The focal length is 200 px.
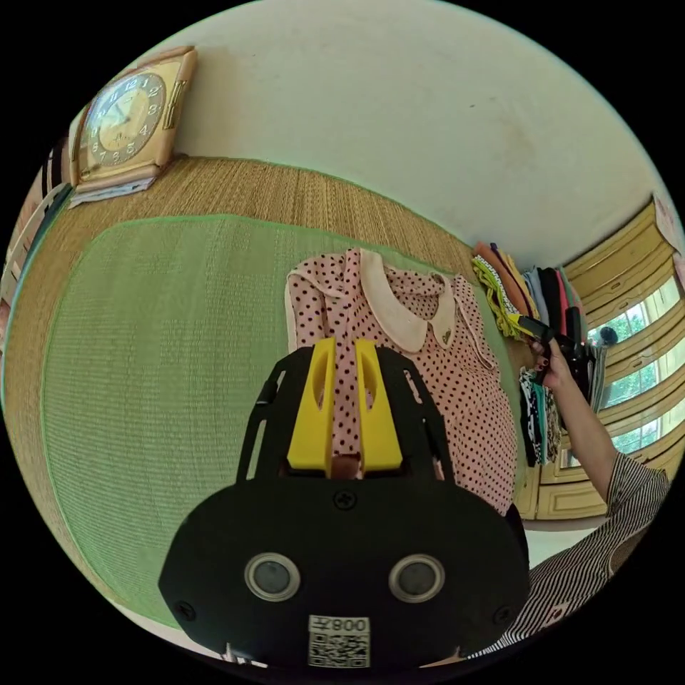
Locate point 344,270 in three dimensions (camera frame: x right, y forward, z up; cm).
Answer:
(0.0, 33.9, 14.0)

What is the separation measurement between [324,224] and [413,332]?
0.30 m

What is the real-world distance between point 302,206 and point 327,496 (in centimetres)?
49.4

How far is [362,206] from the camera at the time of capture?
46.4 centimetres

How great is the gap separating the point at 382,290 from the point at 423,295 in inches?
4.80

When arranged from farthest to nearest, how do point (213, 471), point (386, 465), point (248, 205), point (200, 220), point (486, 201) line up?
1. point (486, 201)
2. point (248, 205)
3. point (200, 220)
4. point (213, 471)
5. point (386, 465)

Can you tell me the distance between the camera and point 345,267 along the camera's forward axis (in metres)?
0.34

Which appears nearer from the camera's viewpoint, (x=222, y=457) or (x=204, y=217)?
(x=222, y=457)

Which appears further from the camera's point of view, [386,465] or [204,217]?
[204,217]

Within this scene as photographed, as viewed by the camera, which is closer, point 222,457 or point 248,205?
point 222,457

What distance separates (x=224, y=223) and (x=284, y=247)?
0.408 ft

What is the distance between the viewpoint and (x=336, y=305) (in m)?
0.31

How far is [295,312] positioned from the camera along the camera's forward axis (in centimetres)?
28.7

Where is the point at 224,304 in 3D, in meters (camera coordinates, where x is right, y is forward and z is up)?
(-0.172, 0.252, 0.065)

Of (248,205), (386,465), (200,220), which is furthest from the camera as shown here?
(248,205)

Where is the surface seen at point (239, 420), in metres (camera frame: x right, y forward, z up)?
(-0.132, 0.223, -0.088)

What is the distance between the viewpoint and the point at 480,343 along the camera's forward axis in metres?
0.49

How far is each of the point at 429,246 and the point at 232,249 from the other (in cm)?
56.2

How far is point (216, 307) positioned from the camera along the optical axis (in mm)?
246

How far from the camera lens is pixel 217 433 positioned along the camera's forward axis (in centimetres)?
20.6

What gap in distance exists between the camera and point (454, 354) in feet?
1.44

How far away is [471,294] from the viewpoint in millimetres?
506

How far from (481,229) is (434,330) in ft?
2.19
